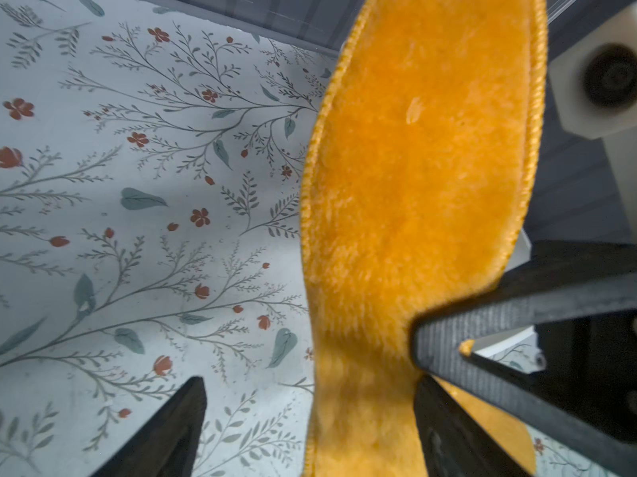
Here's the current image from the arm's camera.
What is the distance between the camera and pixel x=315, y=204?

The camera is 3.9 in from pixel x=315, y=204.

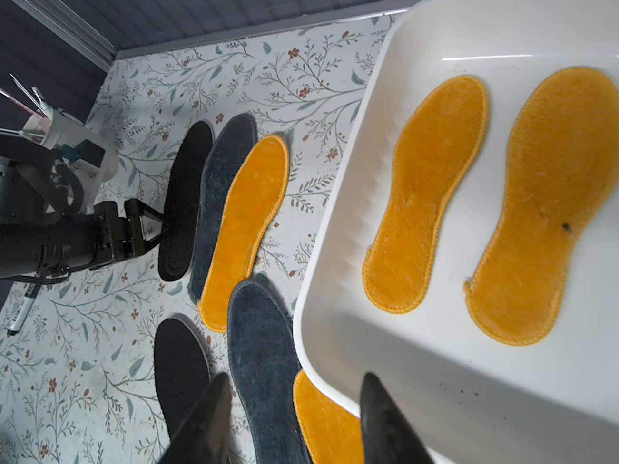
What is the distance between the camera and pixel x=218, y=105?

The camera is 19.6 in from pixel x=218, y=105.

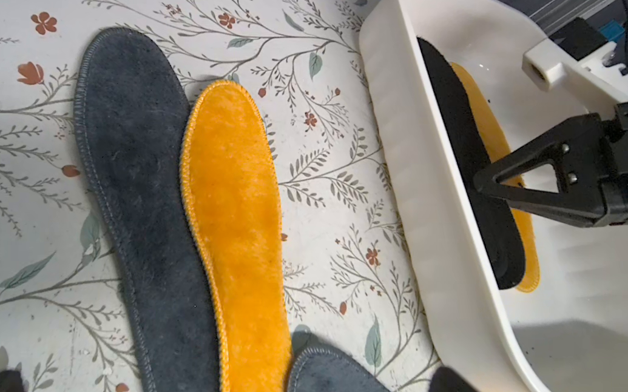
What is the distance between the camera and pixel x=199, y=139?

The camera is 10.3 in from pixel x=199, y=139.

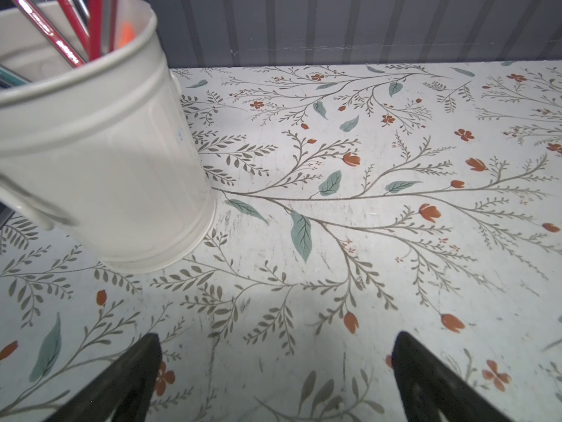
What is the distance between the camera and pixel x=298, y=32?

The camera is 13.4 in from pixel x=298, y=32.

